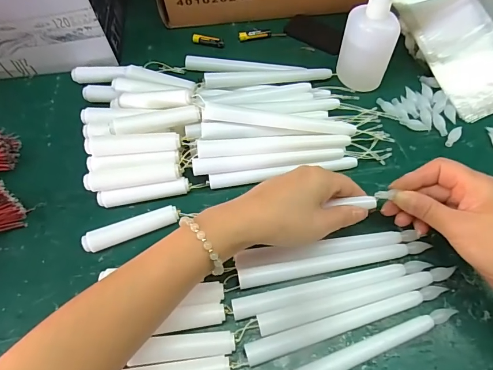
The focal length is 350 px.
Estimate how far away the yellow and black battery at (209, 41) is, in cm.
46.0
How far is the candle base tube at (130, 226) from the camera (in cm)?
33.4
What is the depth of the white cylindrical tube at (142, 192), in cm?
35.0
